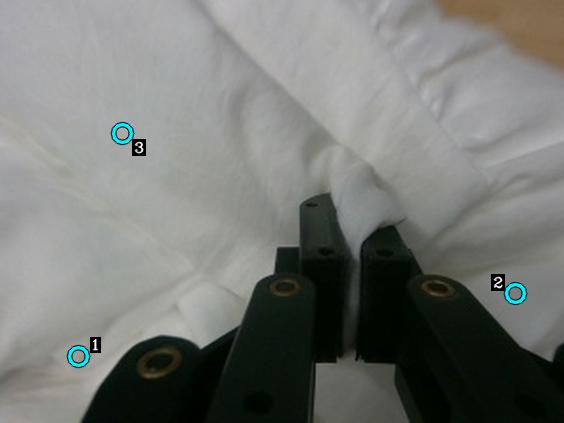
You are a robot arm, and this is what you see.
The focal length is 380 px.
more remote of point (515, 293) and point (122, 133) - Point (122, 133).
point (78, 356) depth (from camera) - 12.7 centimeters.
